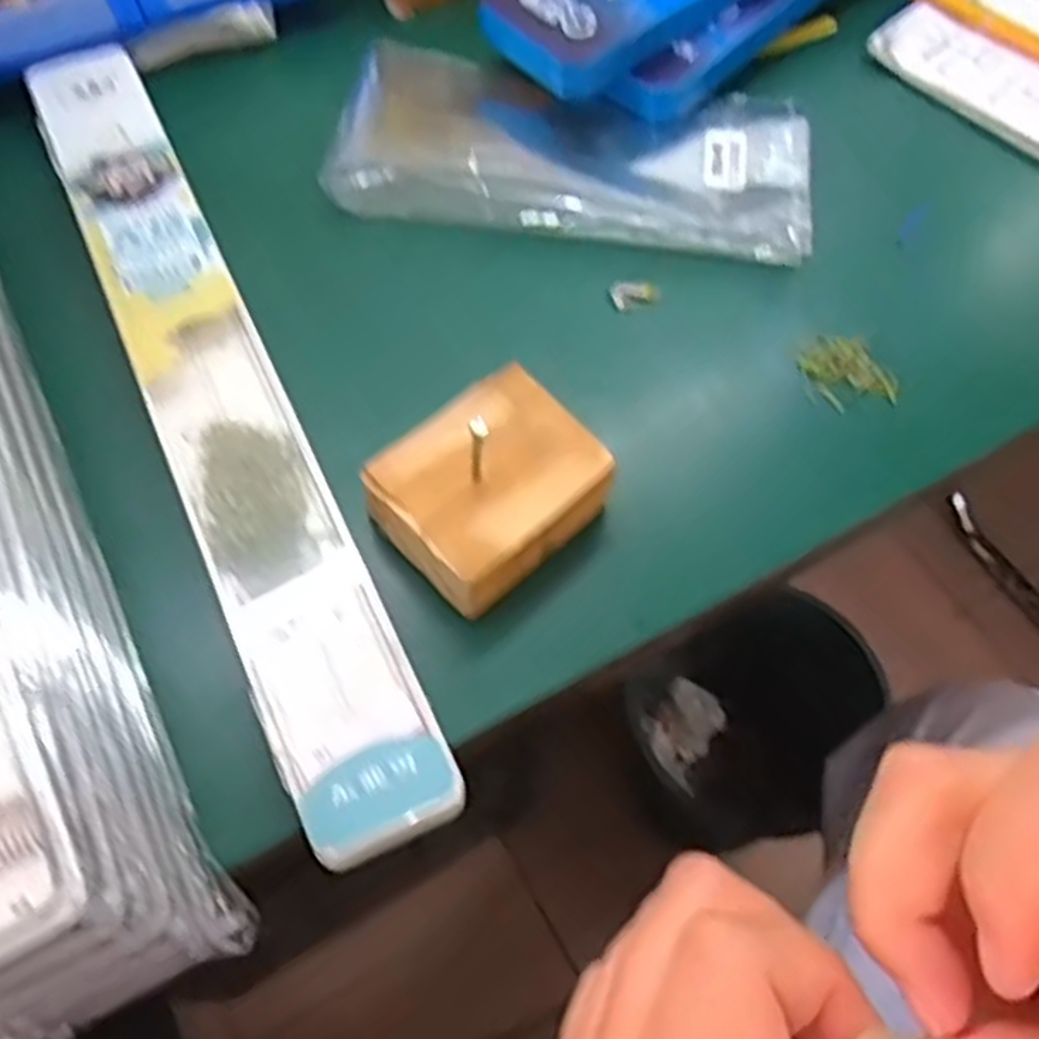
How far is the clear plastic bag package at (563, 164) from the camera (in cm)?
53.0
